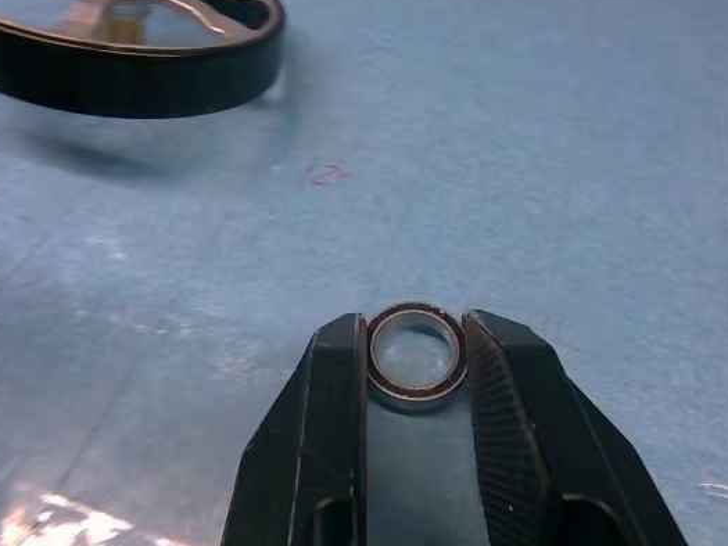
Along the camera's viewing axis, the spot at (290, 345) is 11.2 cm out.
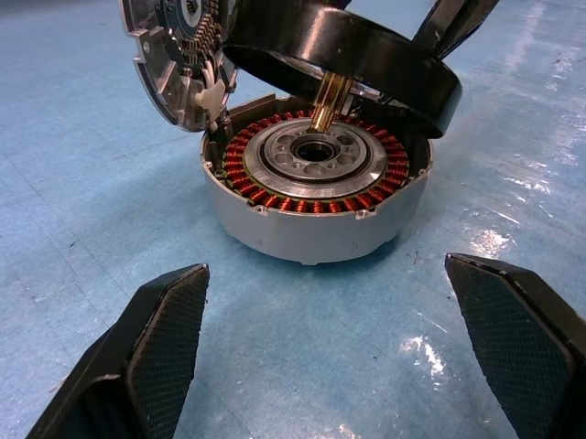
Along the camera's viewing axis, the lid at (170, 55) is 11.0 cm out.
